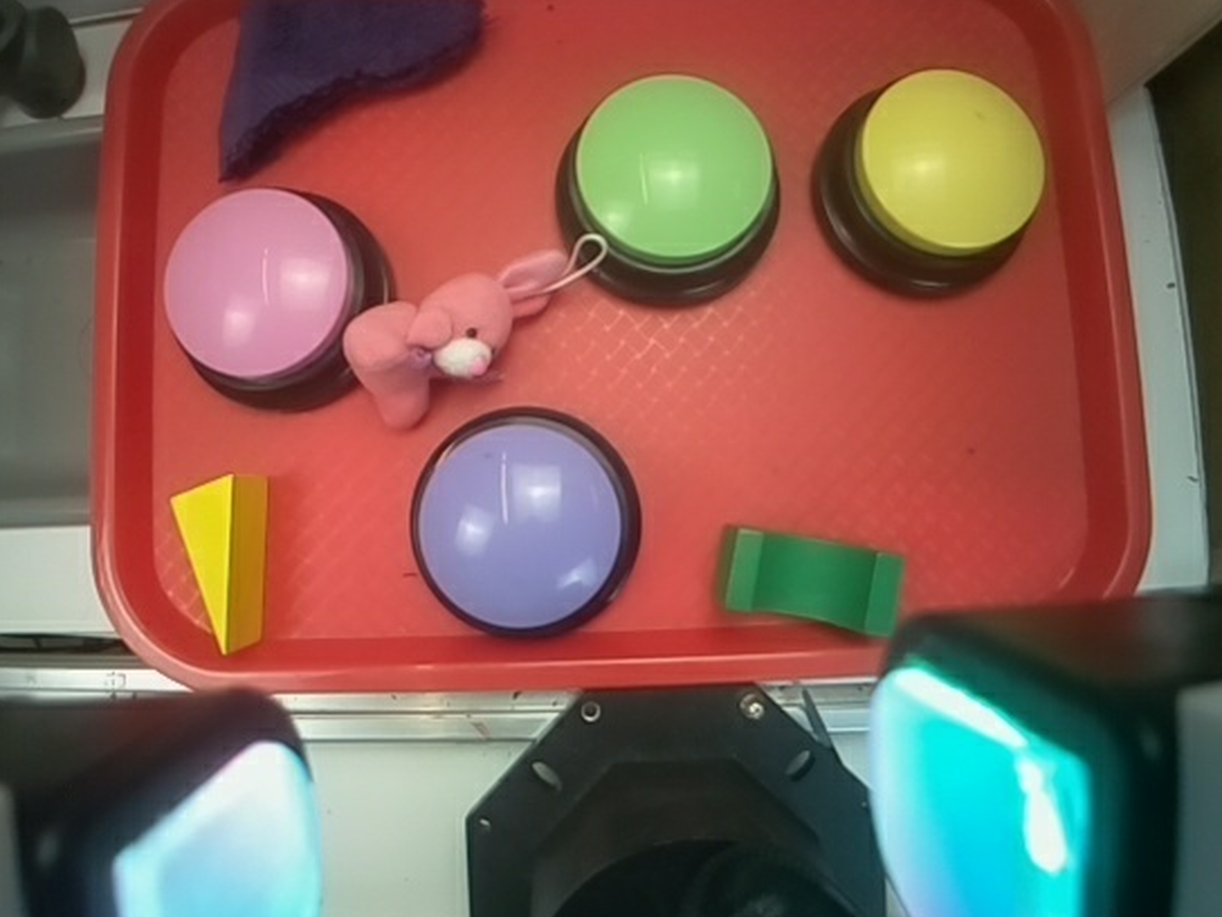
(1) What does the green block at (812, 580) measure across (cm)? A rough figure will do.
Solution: about 3 centimeters
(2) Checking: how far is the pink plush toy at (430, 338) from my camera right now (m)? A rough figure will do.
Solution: about 0.26 meters
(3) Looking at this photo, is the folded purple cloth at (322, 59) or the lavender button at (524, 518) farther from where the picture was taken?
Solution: the folded purple cloth
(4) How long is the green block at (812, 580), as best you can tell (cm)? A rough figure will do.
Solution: about 7 centimeters
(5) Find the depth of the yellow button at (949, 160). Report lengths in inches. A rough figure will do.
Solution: about 10 inches
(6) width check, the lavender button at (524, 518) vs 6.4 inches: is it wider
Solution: no
